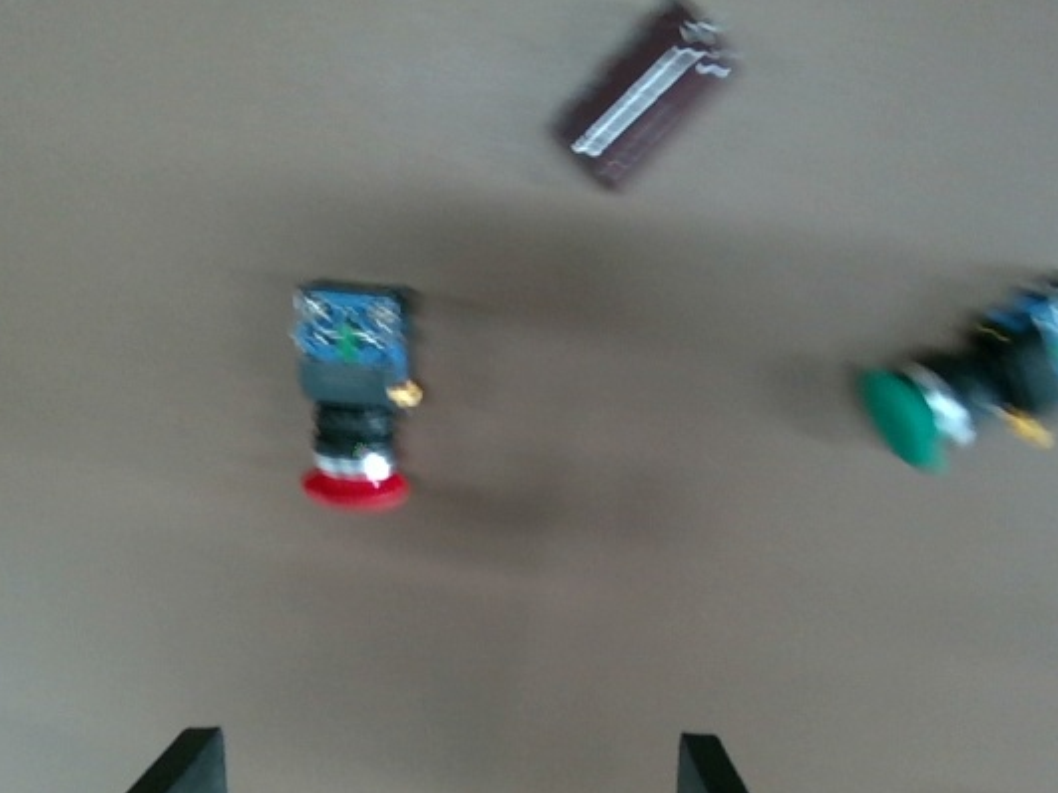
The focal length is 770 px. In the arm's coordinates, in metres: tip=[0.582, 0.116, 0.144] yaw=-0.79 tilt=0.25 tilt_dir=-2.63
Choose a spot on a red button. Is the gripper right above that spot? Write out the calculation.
Red button: pixel (357, 417)
Where the gripper would land: (502, 485)
Offset right in the image ≈ -0.049 m
Offset up in the image ≈ 0.036 m
Image right, in the arm's axes = (cos(yaw), sin(yaw)) = (cos(-0.79), sin(-0.79)) = (0.704, -0.710)
Image up, in the arm's axes = (-sin(yaw), cos(yaw)) = (0.710, 0.704)
Move = offset right × image right + offset up × image up = -0.049 × (0.704, -0.710) + 0.036 × (0.710, 0.704) = (-0.009, 0.060) m
New position = tip + move = (0.582, 0.116) + (-0.009, 0.060) = (0.573, 0.176) m
Length of the move = √((-0.009)² + 0.060²) = 0.061 m
Lined up (within 0.02 m)? 0.061 ≥ 0.02, so no
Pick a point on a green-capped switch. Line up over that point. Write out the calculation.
Green-capped switch: pixel (983, 385)
Where the gripper would land: (502, 485)
Offset right in the image ≈ 0.163 m
Offset up in the image ≈ 0.048 m
Image right, in the arm's axes = (cos(yaw), sin(yaw)) = (cos(-0.79), sin(-0.79)) = (0.704, -0.710)
Image up, in the arm's axes = (-sin(yaw), cos(yaw)) = (0.710, 0.704)
Move = offset right × image right + offset up × image up = 0.163 × (0.704, -0.710) + 0.048 × (0.710, 0.704) = (0.149, -0.082) m
New position = tip + move = (0.582, 0.116) + (0.149, -0.082) = (0.731, 0.034) m
Length of the move = √(0.149² + (-0.082)²) = 0.170 m
Lined up to begin with (within 0.02 m)? 0.170 ≥ 0.02, so no
